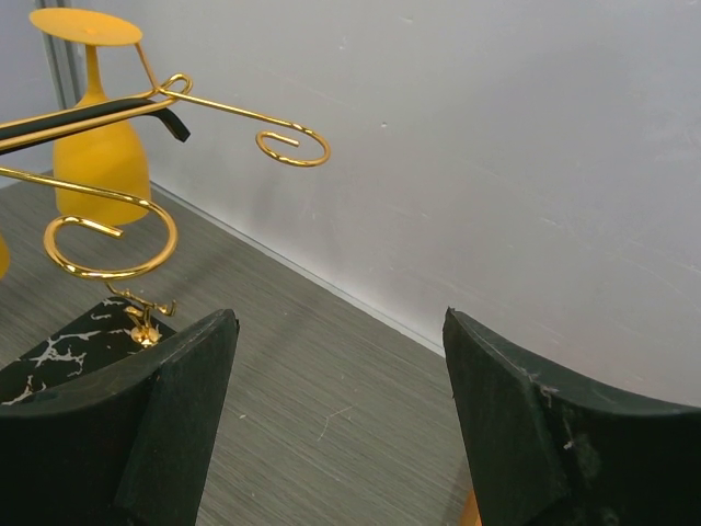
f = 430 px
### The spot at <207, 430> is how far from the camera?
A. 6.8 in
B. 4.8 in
B

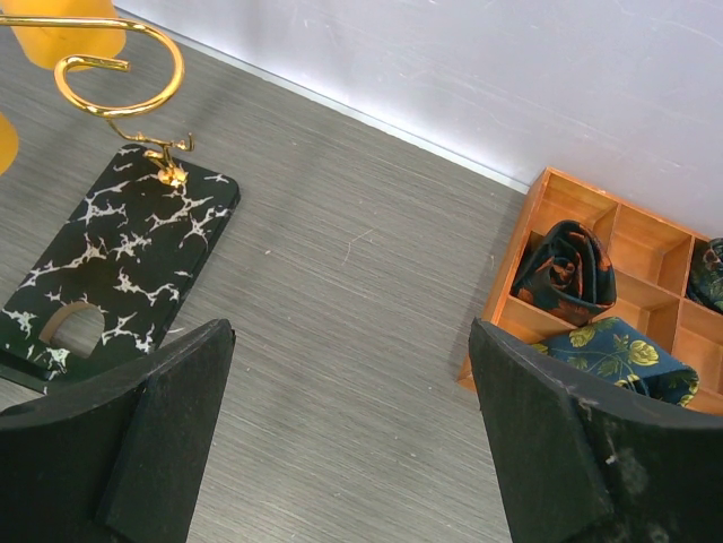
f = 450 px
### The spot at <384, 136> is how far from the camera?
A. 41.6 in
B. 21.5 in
B

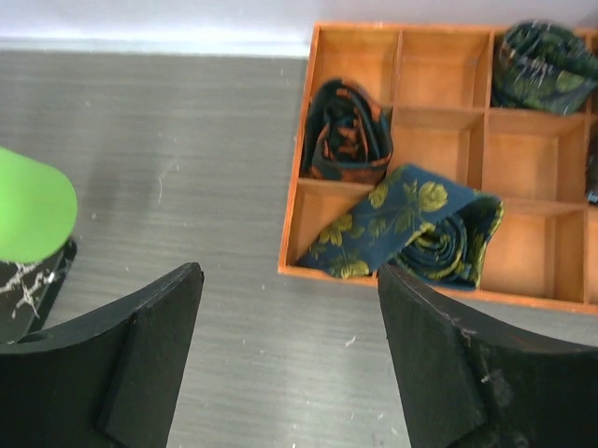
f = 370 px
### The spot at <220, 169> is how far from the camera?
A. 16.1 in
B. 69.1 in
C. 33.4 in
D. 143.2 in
A

